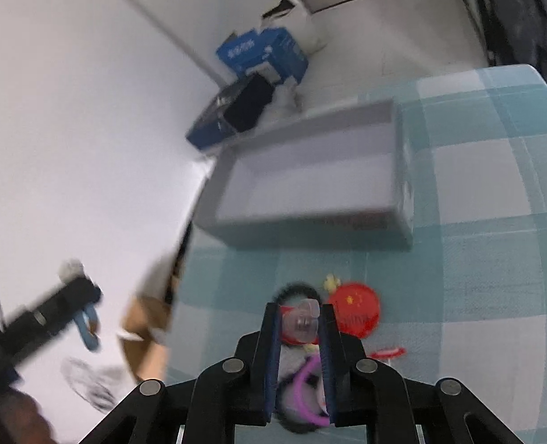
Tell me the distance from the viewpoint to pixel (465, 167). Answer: 17.7 cm.
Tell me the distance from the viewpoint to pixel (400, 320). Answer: 16.1 cm.
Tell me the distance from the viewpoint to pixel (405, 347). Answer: 15.1 cm.
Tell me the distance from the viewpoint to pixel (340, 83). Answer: 107.2 cm.
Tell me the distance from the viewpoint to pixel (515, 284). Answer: 12.0 cm.
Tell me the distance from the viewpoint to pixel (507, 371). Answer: 10.0 cm.
